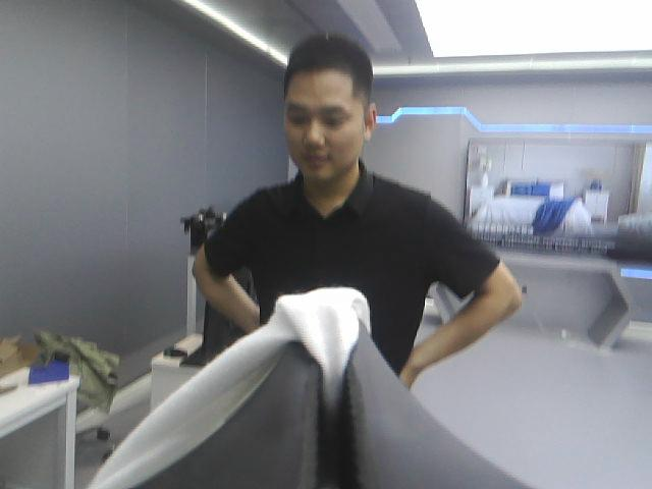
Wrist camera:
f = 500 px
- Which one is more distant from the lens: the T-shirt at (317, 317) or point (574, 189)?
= point (574, 189)
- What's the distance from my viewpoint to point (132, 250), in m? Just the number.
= 3.351
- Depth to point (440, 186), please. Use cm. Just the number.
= 479.9
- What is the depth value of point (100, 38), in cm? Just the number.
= 298.1
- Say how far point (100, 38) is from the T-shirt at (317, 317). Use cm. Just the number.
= 333.8
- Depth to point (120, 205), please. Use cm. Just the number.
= 321.4
